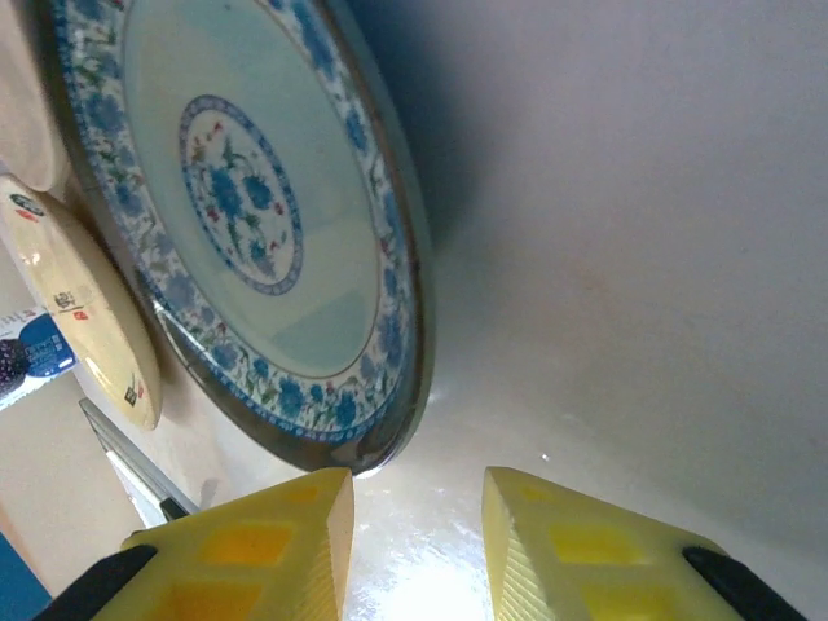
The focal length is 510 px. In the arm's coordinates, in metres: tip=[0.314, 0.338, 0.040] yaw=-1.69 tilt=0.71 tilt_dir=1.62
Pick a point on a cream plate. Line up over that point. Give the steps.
Cream plate: pixel (79, 303)
Where the gripper would land: (493, 418)
Offset right in the image: about -0.273 m
Offset up in the image: about -0.077 m (measured in the arm's xy plane; from this camera angle, the point appears above the landing spot)
Image right, in the arm's axes = (cos(yaw), sin(yaw)) = (cos(-1.69), sin(-1.69)) = (-0.119, -0.993)
Image up, in the arm's axes = (-sin(yaw), cos(yaw)) = (0.993, -0.119)
Move = offset right * image right + offset up * image up = -0.273 * (-0.119, -0.993) + (-0.077) * (0.993, -0.119) = (-0.044, 0.280) m
New position = tip + move = (0.314, 0.338) + (-0.044, 0.280) = (0.270, 0.618) m
Length of the move = sqrt((-0.044)^2 + 0.280^2) = 0.283 m
Lined up before moving (within 0.02 m)? 0.283 >= 0.02, so no
